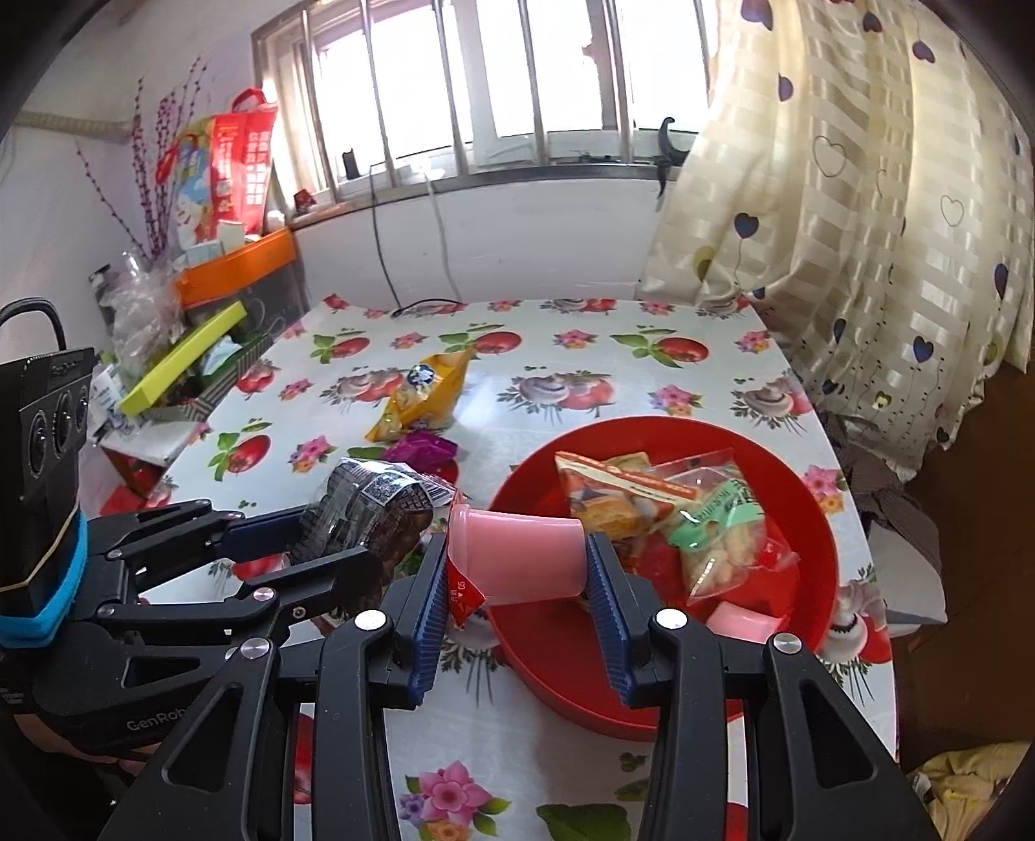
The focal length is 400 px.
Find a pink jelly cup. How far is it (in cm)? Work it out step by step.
Location: (518, 550)
Edges: (506, 605), (523, 516)
Span in pixels = √((523 − 506)² + (605 − 516)²) = 91 px
True span ≈ 2.7 cm
Depth = focal length × true span / span in pixels = 400 × 2.7 / 91 = 11.9 cm
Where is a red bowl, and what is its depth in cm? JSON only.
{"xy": [809, 505], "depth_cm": 20.5}
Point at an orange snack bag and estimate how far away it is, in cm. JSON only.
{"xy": [609, 499], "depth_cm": 20.9}
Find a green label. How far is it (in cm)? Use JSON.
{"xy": [719, 531], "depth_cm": 19.9}
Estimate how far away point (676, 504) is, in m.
0.208
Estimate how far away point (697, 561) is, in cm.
20.0
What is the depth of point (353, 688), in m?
0.057
